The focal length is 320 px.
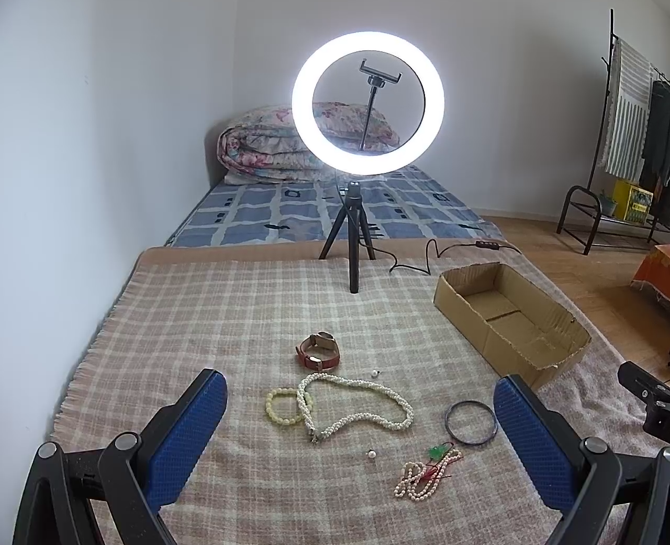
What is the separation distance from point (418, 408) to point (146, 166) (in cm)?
78.6

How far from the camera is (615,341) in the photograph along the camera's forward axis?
0.913 metres

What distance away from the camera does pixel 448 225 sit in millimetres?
956

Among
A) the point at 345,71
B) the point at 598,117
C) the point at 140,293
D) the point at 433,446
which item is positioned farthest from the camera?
the point at 598,117

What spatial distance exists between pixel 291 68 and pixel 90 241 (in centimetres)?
142.9

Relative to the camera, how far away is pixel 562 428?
0.211ft

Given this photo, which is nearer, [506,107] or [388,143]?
[388,143]

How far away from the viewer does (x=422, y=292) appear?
609 millimetres

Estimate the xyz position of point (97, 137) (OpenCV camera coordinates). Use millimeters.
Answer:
(-453, -256, 448)

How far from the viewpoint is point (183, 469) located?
0.073 meters

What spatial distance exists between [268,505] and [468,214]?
3.551ft

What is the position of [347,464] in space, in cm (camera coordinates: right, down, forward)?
(1.1, 21.2, 31.4)

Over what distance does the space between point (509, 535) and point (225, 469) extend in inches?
12.58

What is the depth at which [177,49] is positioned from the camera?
2.333 feet

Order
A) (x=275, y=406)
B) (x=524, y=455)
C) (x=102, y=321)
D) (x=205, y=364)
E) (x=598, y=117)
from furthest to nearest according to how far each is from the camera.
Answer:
(x=598, y=117) → (x=102, y=321) → (x=205, y=364) → (x=275, y=406) → (x=524, y=455)

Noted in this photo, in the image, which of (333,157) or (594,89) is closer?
(333,157)

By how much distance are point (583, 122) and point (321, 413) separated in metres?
2.538

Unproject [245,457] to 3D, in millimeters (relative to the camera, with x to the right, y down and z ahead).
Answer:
(-105, 207, 314)

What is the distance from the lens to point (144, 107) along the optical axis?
0.610 m

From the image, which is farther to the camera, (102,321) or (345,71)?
(345,71)

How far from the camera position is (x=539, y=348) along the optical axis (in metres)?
0.455

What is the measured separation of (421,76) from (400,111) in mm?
1324

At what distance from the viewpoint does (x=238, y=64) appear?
1406 millimetres
